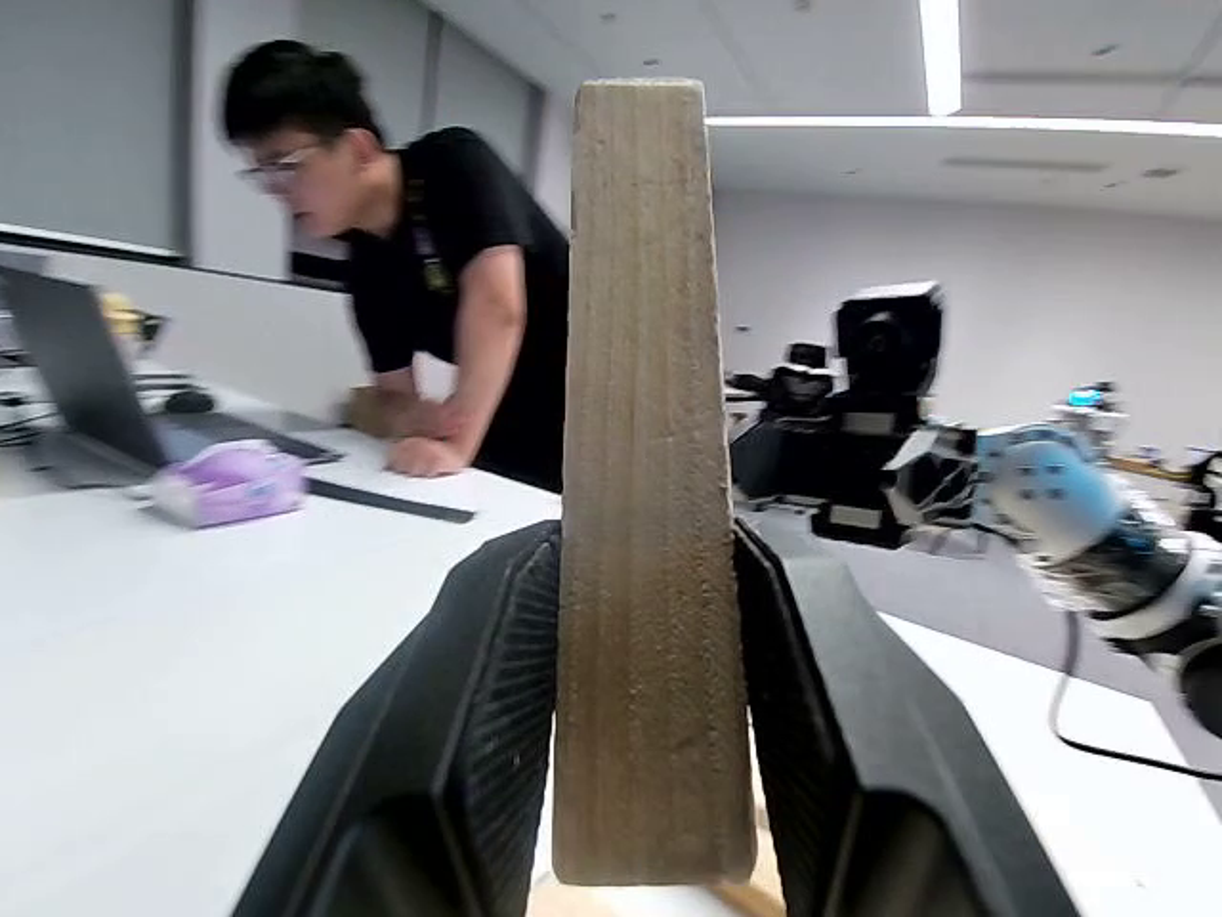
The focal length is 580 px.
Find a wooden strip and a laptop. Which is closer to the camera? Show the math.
Wooden strip: at (652, 715), depth ≈ 8.3 cm
Laptop: at (111, 444), depth ≈ 78.7 cm
Compare the depths: 8.3 < 78.7
Closer: wooden strip
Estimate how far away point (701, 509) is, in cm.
9.1
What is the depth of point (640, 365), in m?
0.101
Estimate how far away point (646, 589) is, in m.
0.088
